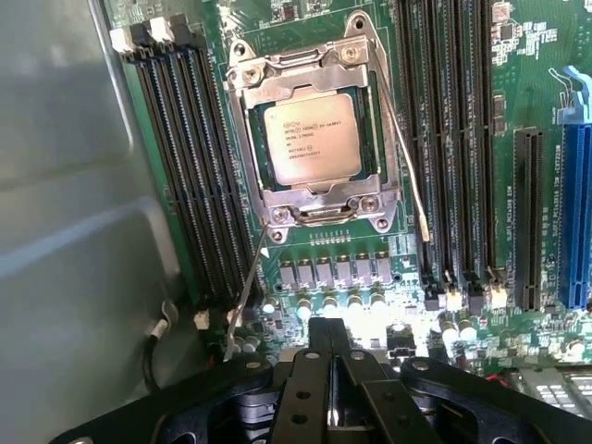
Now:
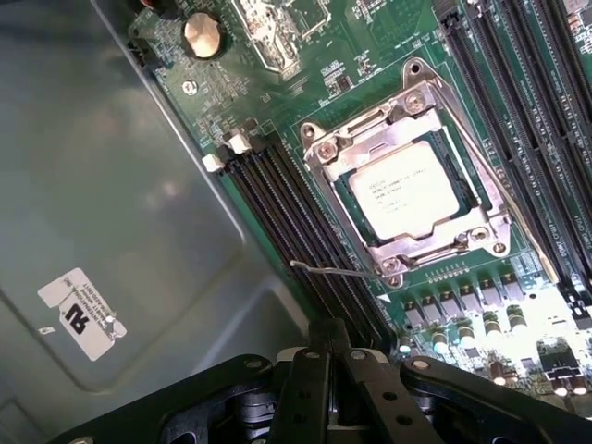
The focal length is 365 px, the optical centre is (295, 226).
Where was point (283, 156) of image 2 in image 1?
[204, 67]
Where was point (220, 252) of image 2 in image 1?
[99, 145]
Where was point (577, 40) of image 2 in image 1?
[492, 50]
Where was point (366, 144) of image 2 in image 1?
[293, 80]
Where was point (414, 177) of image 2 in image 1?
[329, 128]
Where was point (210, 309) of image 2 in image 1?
[65, 195]
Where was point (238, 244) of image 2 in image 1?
[122, 147]
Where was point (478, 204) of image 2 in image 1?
[377, 173]
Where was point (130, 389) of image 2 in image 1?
out of view
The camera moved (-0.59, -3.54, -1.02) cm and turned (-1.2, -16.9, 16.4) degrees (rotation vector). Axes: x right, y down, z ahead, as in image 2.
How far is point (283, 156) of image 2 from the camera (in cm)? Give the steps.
Match in image 1: (204, 67)
Lens distortion: small
With the camera's turn undone = (204, 67) rotated by (1.2, 16.9, -16.4) degrees = (271, 81)
Disparity in y = 81 - 156 = -75 px
Pixels from centre = 81 - 226 = -145 px
Depth = (focal length · move down - pixels from centre · move ahead) / disparity = (365 · (-3.54) - (-145) · (-1.02)) / (-75) = (-1292.1 - 147.9) / (-75) = -1440 / (-75) = 19.2 cm
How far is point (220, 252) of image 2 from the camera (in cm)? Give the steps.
Match in image 1: (99, 145)
Lens distortion: small
With the camera's turn undone = (99, 145) rotated by (1.2, 16.9, -16.4) degrees = (206, 184)
Disparity in y = 184 - 252 = -68 px
Pixels from centre = 184 - 226 = -42 px
Depth = (focal length · move down - pixels from centre · move ahead) / disparity = (365 · (-3.54) - (-42) · (-1.02)) / (-68) = (-1292.1 - 42.84) / (-68) = -1334.94 / (-68) = 19.6 cm
